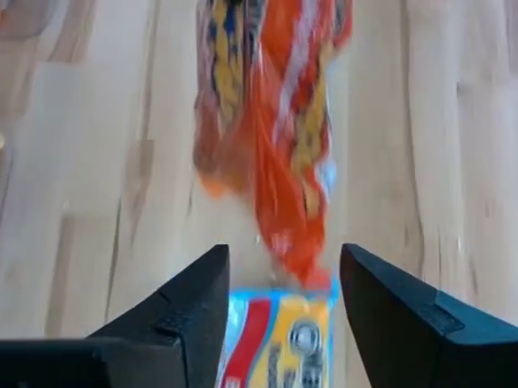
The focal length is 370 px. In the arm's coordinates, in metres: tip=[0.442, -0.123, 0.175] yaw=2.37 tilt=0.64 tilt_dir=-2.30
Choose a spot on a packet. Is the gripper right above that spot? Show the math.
Packet: at (275, 365)
Spot straight below the gripper: (279, 290)
Gap right in the picture ≈ -0.003 m
Gap up in the picture ≈ -0.047 m
Picture right, in the arm's axes = (cos(yaw), sin(yaw)) = (cos(2.37), sin(2.37)) = (-0.717, 0.697)
Picture up, in the arm's axes = (-sin(yaw), cos(yaw)) = (-0.697, -0.717)
Move = gap right * picture right + gap up * picture up = -0.003 * (-0.717, 0.697) + (-0.047) * (-0.697, -0.717) = (0.035, 0.032) m
Target = tip + move = (0.442, -0.123) + (0.035, 0.032) = (0.477, -0.091) m
Distance to move = sqrt(0.035^2 + 0.032^2) = 0.047 m
Lined up (within 0.02 m)? 0.047 >= 0.02, so no
